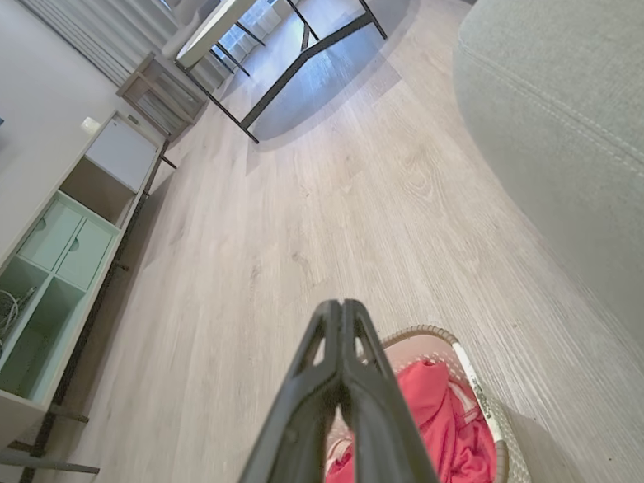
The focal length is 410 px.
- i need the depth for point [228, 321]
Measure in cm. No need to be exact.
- 114 cm
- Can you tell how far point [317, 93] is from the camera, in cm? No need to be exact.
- 176 cm
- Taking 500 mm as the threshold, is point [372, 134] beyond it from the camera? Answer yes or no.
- yes
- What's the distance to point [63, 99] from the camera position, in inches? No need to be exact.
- 129 in
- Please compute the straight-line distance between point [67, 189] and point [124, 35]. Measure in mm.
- 2133 mm
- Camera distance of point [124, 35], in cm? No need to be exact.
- 365 cm
